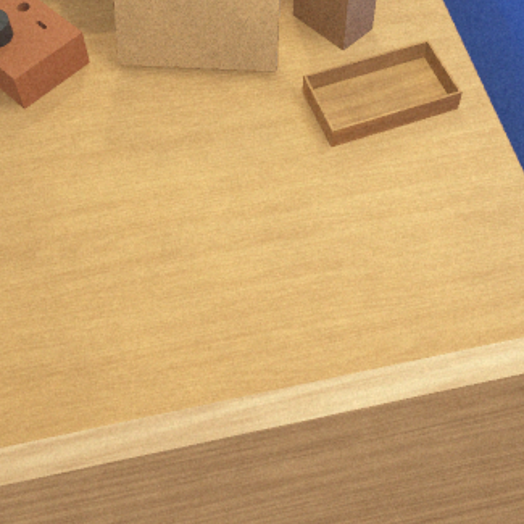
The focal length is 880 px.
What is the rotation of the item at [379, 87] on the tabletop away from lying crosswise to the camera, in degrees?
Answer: about 20°
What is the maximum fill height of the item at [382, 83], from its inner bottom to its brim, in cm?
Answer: about 2.2 centimetres
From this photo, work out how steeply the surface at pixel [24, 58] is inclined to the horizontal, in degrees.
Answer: about 1°
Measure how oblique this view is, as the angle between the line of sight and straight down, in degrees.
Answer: about 31°
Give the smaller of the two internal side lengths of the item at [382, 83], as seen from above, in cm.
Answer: about 7.0 centimetres
